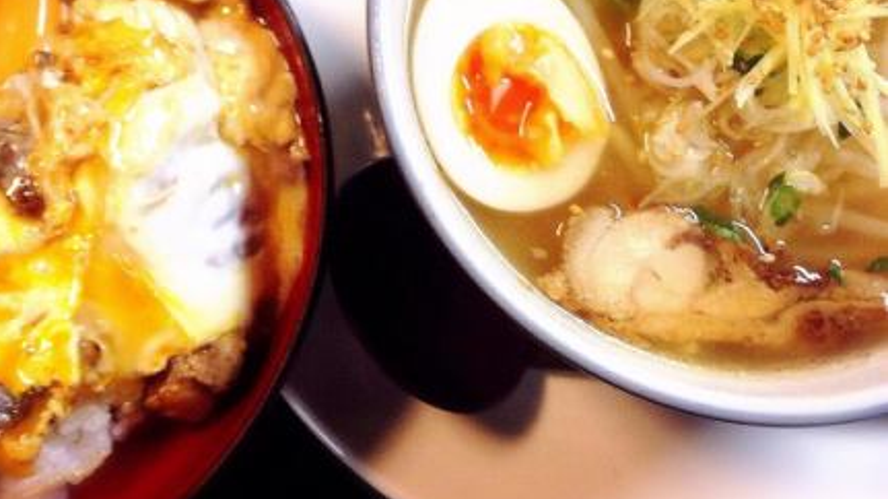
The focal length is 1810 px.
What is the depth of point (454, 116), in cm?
37.4
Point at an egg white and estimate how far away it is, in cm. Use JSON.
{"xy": [437, 75], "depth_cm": 37.6}
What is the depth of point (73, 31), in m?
0.378
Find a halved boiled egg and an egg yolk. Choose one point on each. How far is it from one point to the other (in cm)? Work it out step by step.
Halved boiled egg: pixel (507, 89), depth ≈ 38.0 cm
Egg yolk: pixel (524, 97), depth ≈ 38.0 cm
Gap in the image plane ≈ 0.4 cm
Depth gap = 38.0 - 38.0 = 0.0 cm
Distance = sqrt(gap in the image plane^2 + depth gap^2) = sqrt(0.4^2 + 0.0^2) = 0.4 cm
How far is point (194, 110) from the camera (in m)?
0.371
